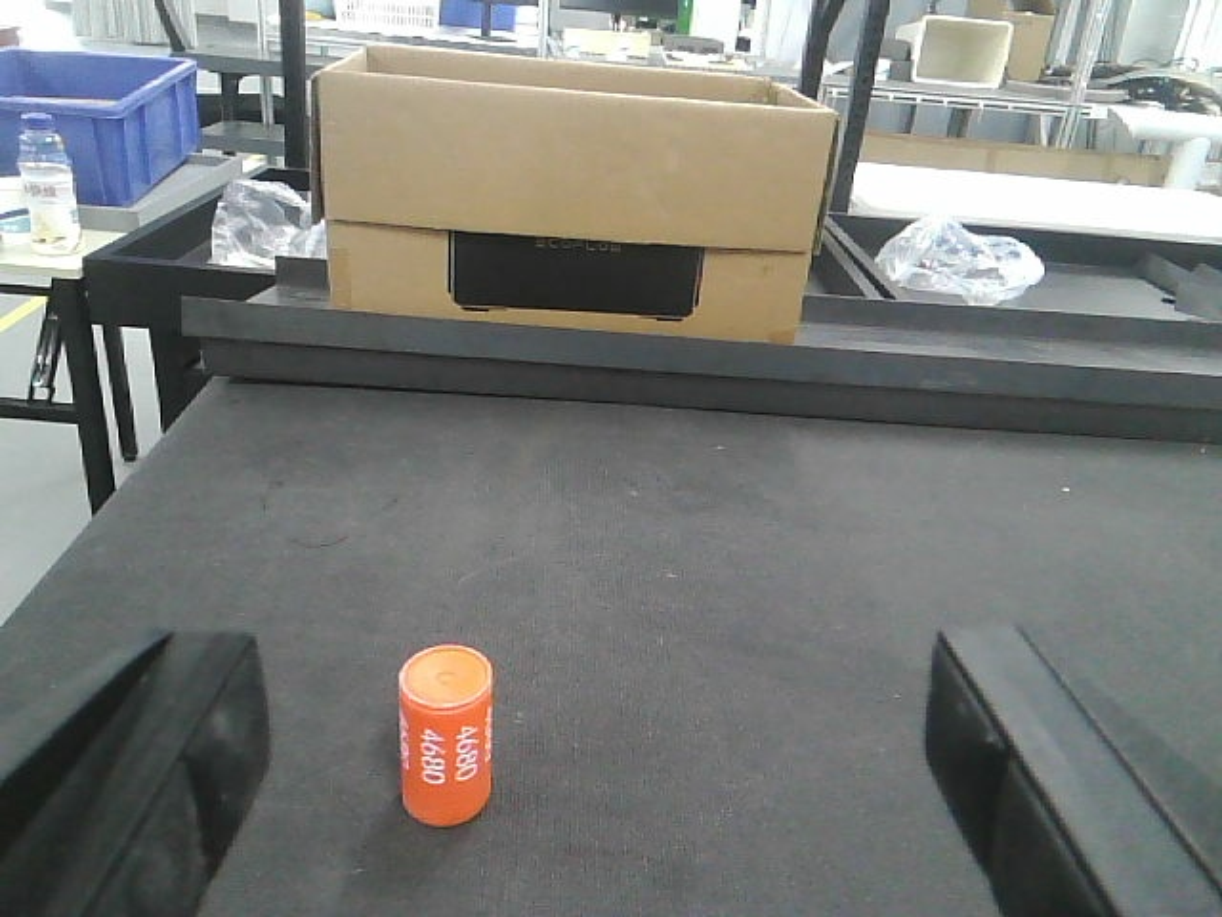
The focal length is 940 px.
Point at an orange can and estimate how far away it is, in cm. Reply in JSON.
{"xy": [443, 679], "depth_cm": 46.6}
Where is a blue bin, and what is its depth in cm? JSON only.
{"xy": [125, 109], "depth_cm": 139.0}
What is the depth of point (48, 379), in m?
1.409
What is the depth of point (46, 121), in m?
1.242
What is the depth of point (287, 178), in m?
1.524
